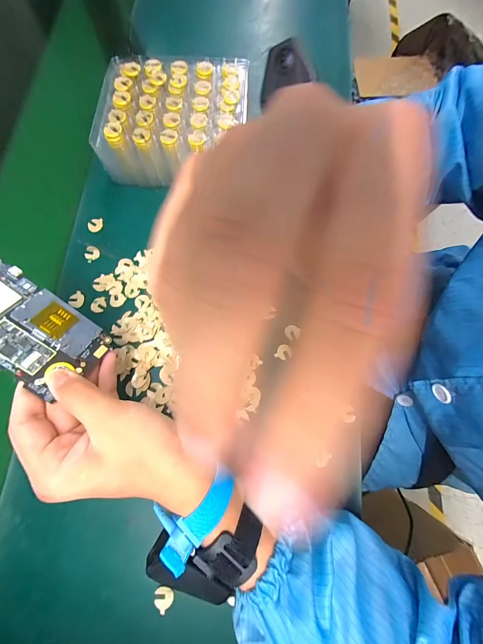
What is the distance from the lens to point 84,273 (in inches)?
12.28

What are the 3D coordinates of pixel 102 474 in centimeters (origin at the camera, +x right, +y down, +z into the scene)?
(-9.2, 10.0, 16.9)

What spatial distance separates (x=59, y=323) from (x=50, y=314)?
0.033 feet

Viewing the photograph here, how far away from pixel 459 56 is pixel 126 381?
2.809ft

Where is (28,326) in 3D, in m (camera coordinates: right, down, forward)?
(-0.168, 0.004, 0.203)

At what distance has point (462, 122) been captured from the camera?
0.218 meters

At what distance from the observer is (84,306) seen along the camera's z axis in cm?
30.2

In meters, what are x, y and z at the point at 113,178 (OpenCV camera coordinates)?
(-0.161, -0.182, 0.326)

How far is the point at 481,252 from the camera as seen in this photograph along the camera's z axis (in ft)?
0.756

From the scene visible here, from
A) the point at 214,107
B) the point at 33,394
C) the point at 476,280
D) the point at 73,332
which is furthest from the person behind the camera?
the point at 214,107

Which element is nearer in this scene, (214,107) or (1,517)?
(1,517)

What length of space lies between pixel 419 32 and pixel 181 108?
0.634 m

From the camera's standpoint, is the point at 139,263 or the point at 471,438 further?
the point at 139,263

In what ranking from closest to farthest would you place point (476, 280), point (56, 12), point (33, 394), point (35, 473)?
point (35, 473)
point (33, 394)
point (476, 280)
point (56, 12)

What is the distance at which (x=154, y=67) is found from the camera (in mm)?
308

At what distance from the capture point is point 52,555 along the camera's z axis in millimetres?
239

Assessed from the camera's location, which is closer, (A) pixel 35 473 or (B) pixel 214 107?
(A) pixel 35 473

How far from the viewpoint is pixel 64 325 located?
215mm

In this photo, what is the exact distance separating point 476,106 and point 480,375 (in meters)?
0.218

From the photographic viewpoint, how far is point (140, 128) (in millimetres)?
292

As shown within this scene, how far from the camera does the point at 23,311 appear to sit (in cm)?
20.2

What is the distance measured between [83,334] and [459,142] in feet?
1.198

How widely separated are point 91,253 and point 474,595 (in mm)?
491
